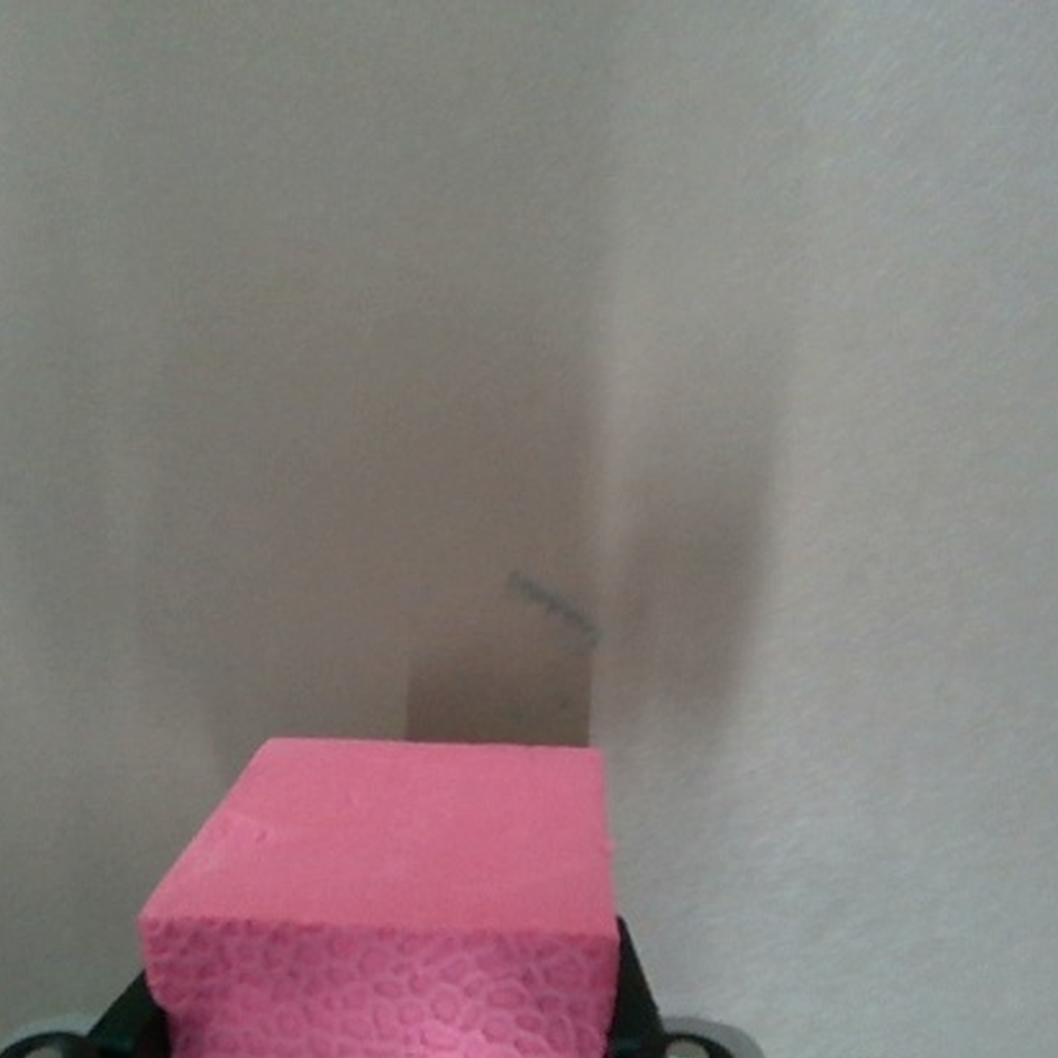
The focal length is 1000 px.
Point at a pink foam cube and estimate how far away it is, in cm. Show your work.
Location: (385, 949)
Opposite edges: (152, 984), (613, 984)
Size in pixels = 613 − 152 = 461 px
Actual size ≈ 5.6 cm
Distance = focal length × actual size ÷ size in pixels = 1000 × 5.6 ÷ 461 = 12.1 cm
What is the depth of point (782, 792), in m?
0.181
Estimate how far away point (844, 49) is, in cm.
15.4
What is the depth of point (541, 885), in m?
0.123
